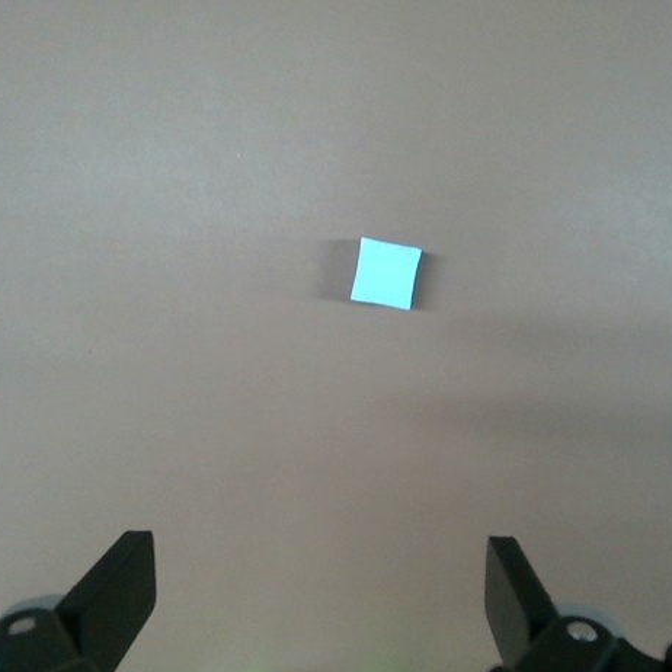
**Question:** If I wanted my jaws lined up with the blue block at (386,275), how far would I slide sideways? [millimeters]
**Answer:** 38 mm right

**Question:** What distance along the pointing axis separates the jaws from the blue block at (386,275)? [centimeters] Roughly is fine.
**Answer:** 39 cm

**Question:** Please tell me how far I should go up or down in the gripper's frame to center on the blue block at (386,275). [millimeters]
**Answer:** 105 mm up

